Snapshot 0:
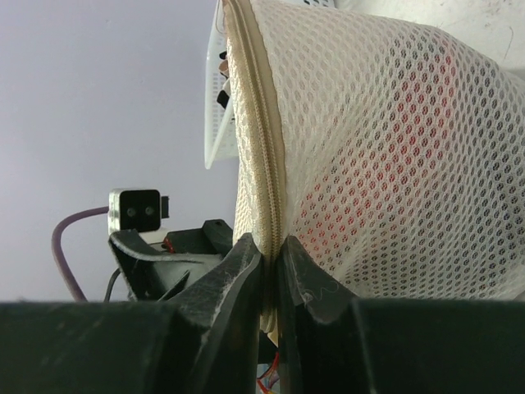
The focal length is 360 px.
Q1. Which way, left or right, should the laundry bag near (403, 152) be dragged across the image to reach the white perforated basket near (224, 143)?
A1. left

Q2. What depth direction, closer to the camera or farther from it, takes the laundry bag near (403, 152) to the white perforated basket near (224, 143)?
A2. farther

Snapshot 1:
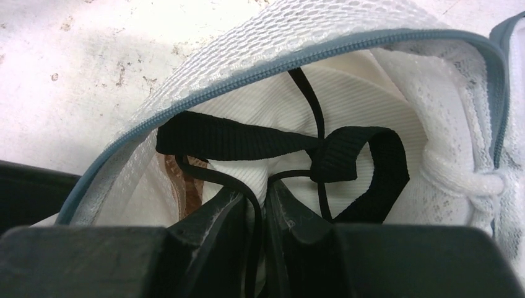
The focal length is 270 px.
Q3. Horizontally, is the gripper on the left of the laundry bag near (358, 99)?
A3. yes

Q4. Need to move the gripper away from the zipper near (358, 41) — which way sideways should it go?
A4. left

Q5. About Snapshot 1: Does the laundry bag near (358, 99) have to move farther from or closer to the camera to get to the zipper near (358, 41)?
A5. closer

